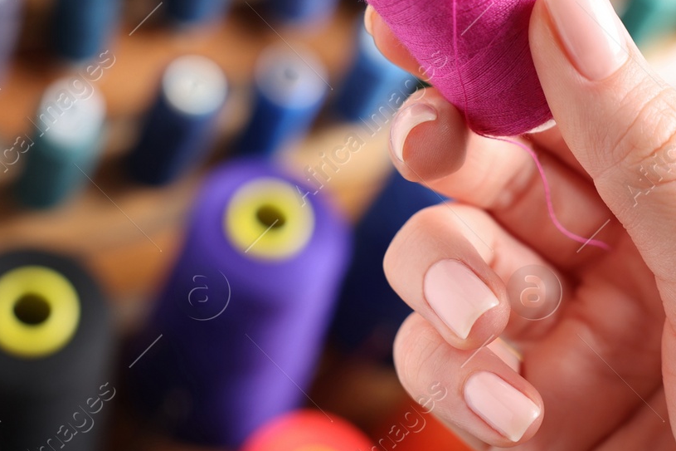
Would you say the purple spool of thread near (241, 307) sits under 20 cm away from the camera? No
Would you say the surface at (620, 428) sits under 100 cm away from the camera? Yes
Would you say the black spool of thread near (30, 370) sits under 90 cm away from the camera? Yes
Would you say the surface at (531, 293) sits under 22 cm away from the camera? No
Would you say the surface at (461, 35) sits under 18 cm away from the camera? No
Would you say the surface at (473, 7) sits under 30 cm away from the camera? No
